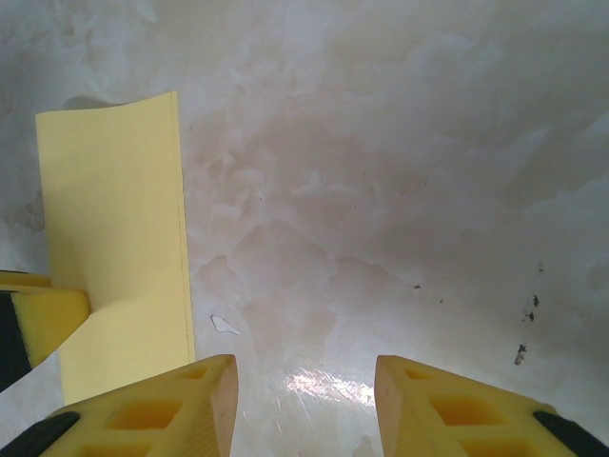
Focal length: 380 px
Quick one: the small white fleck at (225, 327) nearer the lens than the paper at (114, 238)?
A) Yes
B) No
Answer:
A
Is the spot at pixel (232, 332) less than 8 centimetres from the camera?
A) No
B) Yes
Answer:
A
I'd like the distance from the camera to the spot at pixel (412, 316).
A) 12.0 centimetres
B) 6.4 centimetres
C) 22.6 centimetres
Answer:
A
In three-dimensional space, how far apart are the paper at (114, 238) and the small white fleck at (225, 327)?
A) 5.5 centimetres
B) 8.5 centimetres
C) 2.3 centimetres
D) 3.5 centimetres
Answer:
B
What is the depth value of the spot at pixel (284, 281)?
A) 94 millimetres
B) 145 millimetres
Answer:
B
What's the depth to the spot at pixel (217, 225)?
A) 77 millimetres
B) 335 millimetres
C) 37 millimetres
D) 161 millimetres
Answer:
D
